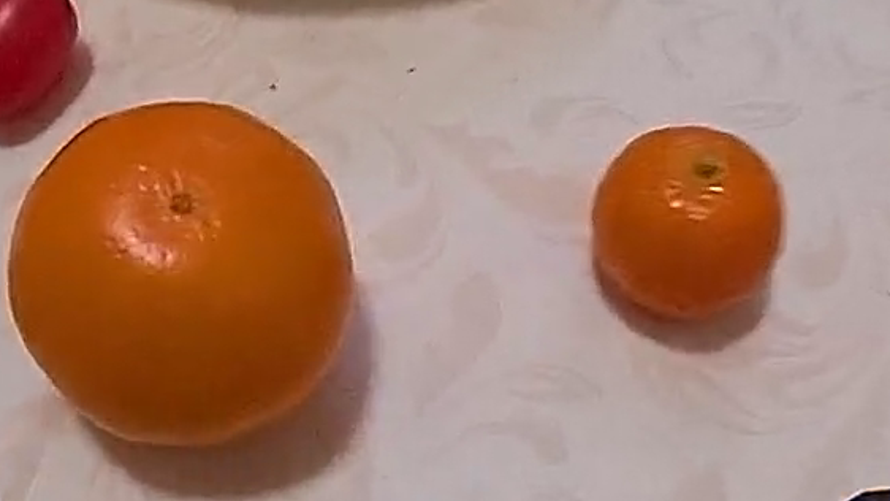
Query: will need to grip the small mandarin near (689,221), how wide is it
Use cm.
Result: 3.7 centimetres
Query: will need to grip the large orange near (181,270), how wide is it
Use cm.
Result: 5.7 centimetres
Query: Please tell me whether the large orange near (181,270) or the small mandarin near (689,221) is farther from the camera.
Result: the small mandarin
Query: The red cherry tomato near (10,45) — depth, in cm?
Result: 19.7 centimetres
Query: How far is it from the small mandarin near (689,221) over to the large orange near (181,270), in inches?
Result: 3.5 inches
